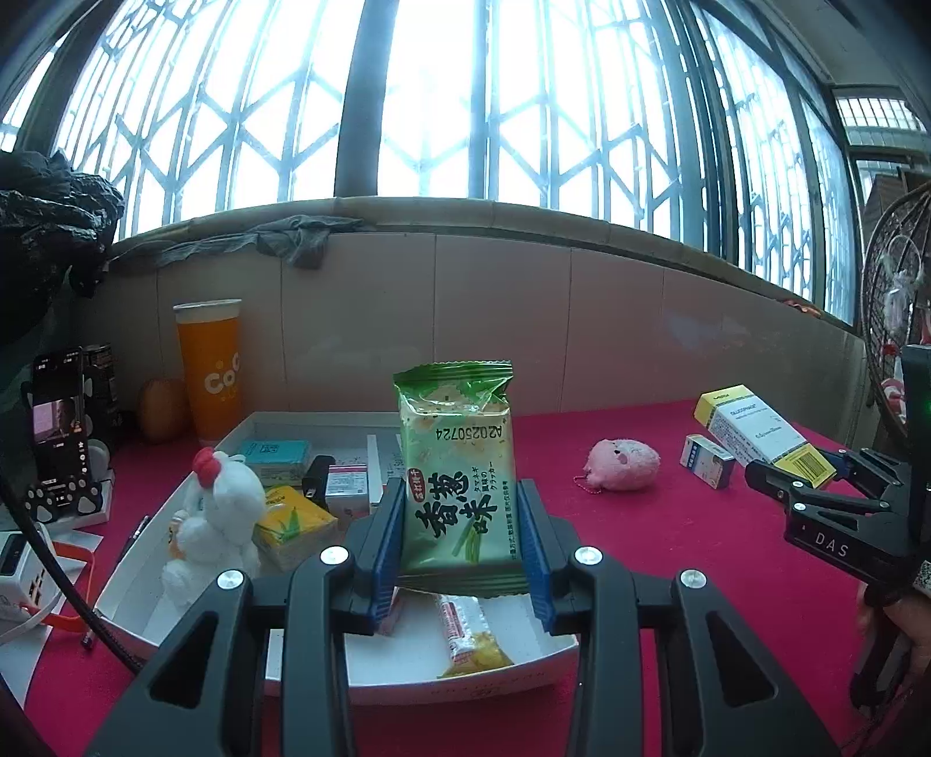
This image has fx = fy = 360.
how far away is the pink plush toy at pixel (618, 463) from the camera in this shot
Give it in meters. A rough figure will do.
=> Somewhere near 0.31 meters.
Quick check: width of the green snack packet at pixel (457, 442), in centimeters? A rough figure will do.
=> 4 centimeters, roughly.
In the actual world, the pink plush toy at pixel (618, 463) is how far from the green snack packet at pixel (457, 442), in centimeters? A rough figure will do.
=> Somewhere around 24 centimeters.
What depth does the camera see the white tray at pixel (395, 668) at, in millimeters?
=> 144 millimeters.
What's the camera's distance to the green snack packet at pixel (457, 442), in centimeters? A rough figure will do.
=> About 13 centimeters.
